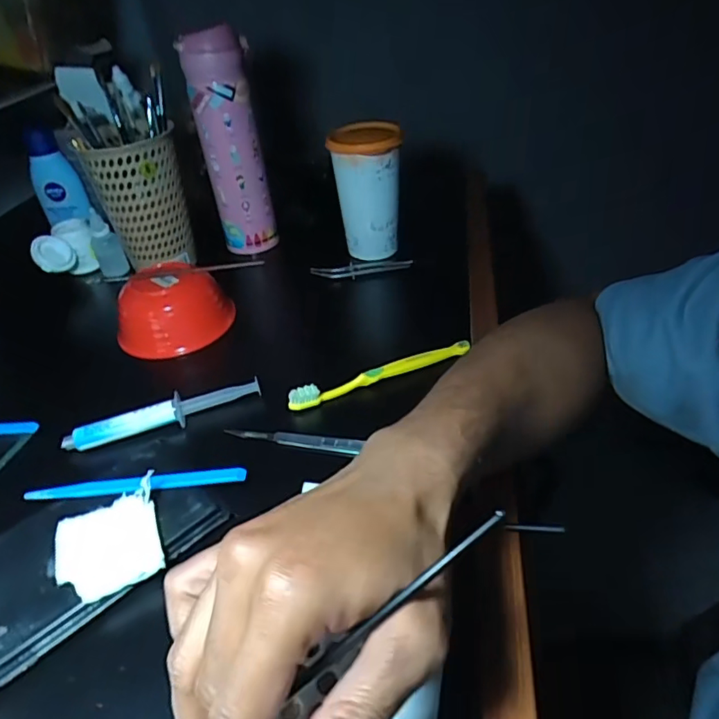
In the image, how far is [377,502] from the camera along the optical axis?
22.7cm

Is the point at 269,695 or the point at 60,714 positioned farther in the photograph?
the point at 60,714

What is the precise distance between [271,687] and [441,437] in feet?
0.418

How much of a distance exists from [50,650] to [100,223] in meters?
0.443

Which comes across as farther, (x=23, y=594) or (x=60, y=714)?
(x=23, y=594)

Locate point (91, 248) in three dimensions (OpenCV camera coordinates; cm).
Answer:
(-30.4, -12.6, 61.8)

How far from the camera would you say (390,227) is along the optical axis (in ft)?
1.894

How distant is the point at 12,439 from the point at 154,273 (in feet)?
0.601

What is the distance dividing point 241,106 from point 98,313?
0.290m

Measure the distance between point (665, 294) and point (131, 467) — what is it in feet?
1.190

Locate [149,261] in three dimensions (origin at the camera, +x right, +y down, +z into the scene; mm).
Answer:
(-229, -107, 594)

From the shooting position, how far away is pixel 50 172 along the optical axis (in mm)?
604

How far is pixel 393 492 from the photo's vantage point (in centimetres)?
23.2

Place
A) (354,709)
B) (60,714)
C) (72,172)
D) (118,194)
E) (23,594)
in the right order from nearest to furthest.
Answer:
1. (354,709)
2. (60,714)
3. (23,594)
4. (118,194)
5. (72,172)

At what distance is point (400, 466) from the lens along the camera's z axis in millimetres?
243

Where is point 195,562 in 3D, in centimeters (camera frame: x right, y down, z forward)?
(-7.3, 9.0, 24.2)

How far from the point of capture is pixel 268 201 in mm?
617

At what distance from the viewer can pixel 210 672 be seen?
0.199 metres

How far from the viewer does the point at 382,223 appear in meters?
0.572

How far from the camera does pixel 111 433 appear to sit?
401 millimetres

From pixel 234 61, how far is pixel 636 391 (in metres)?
0.464

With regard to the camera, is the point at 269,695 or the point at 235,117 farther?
the point at 235,117

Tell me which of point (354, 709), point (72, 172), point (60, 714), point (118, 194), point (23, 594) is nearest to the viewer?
point (354, 709)
